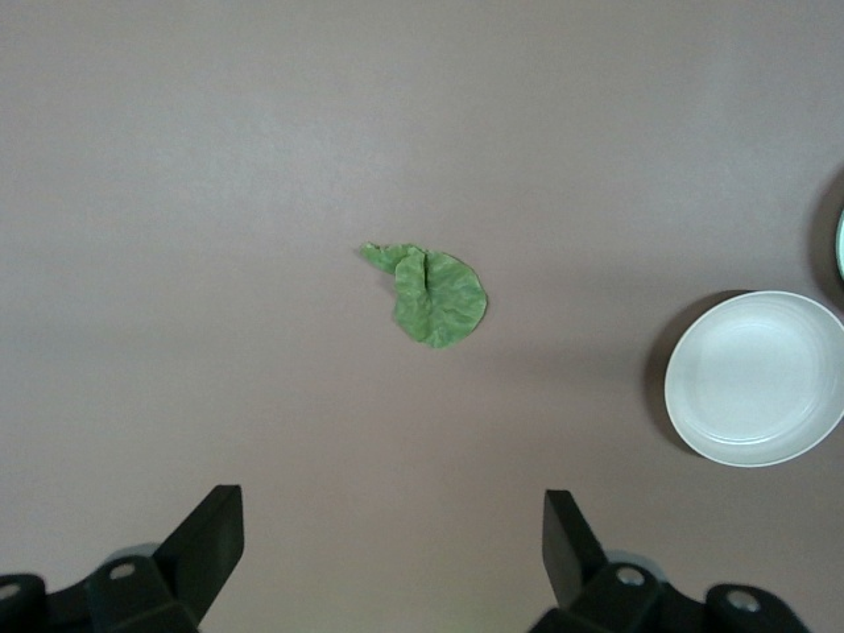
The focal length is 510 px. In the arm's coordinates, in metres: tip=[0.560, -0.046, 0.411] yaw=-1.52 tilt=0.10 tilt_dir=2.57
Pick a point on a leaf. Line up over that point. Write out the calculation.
Leaf: pixel (441, 297)
Where the gripper would land: (438, 316)
Offset right in the picture ≈ 0.003 m
Offset up in the picture ≈ 0.021 m
Picture right, in the arm's axes = (cos(yaw), sin(yaw)) = (cos(-1.52), sin(-1.52)) = (0.051, -0.999)
Picture up, in the arm's axes = (-sin(yaw), cos(yaw)) = (0.999, 0.051)
Move = offset right × picture right + offset up × picture up = 0.003 × (0.051, -0.999) + 0.021 × (0.999, 0.051) = (0.021, -0.002) m
Goal = tip + move = (0.560, -0.046) + (0.021, -0.002) = (0.581, -0.048) m
Length of the move = √(0.021² + (-0.002)²) = 0.021 m
Already lined up (within 0.02 m)? 0.021 ≥ 0.02, so no
